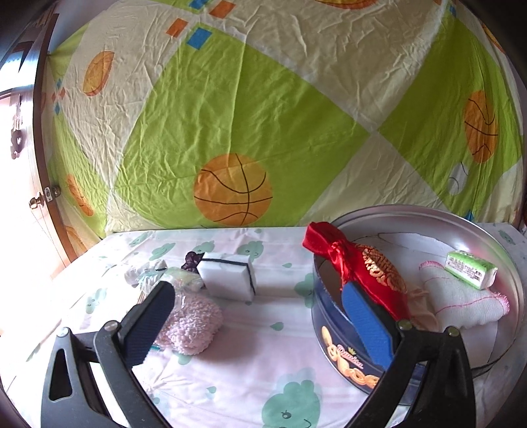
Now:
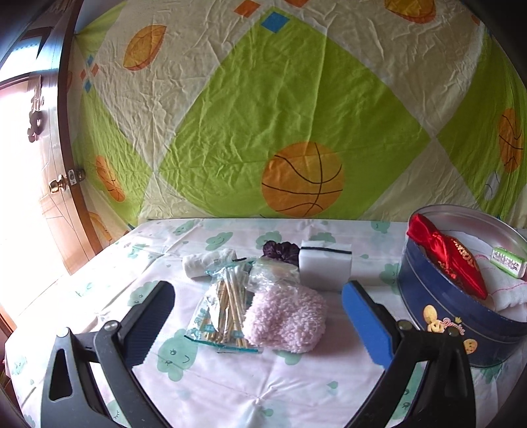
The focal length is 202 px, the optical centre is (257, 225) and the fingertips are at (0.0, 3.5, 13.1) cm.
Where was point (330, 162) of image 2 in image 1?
[253, 171]
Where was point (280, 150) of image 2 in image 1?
[205, 164]
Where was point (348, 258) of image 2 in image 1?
[240, 270]
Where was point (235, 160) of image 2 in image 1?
[169, 176]
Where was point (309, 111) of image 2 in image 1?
[228, 123]
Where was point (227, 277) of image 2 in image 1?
[146, 285]
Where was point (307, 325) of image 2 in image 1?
[188, 331]
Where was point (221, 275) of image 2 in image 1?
[143, 282]
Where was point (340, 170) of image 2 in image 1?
[265, 178]
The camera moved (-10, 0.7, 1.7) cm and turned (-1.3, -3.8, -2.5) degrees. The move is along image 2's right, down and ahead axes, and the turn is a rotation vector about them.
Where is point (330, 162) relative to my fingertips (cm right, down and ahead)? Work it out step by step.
Match in image 1: (253, 171)
Lens distortion: too large to triangulate
Depth ≈ 30.5 cm
Right of the camera ≈ 11.9 cm
Down from the camera ≈ -10.3 cm
From the fingertips = (right, down, depth) − fingertips = (11.9, -10.3, 30.5) − (0.0, 3.5, 13.1) = (11.9, -13.8, 17.4) cm
Between the fingers? no
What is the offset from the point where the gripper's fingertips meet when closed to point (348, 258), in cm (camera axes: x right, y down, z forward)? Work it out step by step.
Match in image 1: (240, 270)
Lens distortion: too large to triangulate
Depth ≈ 19.3 cm
Right of the camera ≈ 9.5 cm
Down from the camera ≈ 3.5 cm
From the fingertips = (right, down, depth) − fingertips = (9.5, 3.5, 19.3) − (0.0, 3.5, 13.1) = (9.5, 0.0, 6.2) cm
Between the fingers? no
